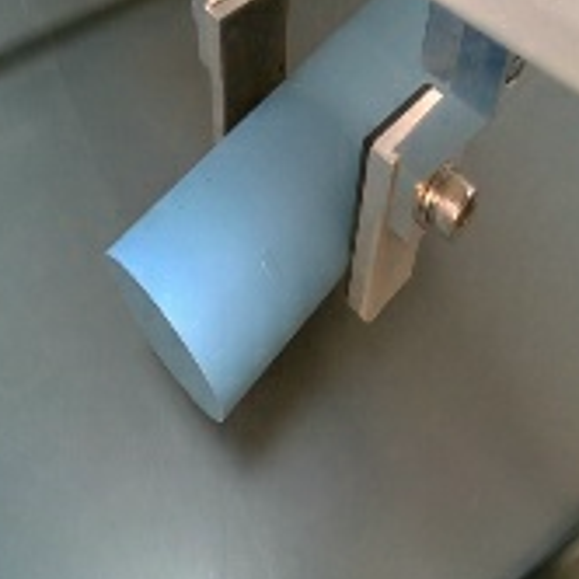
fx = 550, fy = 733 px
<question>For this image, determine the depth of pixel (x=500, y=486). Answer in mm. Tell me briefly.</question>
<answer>140 millimetres or so.</answer>
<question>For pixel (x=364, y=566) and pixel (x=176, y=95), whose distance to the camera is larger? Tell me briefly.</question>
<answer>pixel (x=176, y=95)</answer>
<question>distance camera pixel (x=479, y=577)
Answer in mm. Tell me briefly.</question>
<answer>Around 130 millimetres.</answer>
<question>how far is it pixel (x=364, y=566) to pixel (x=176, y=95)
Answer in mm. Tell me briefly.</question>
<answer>~142 millimetres</answer>
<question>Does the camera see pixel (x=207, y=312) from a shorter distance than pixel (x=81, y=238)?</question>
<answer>Yes</answer>
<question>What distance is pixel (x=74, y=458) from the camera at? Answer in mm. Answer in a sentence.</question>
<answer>It's about 145 millimetres away.</answer>
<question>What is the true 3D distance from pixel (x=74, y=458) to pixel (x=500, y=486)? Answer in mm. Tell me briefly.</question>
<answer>Approximately 113 millimetres.</answer>
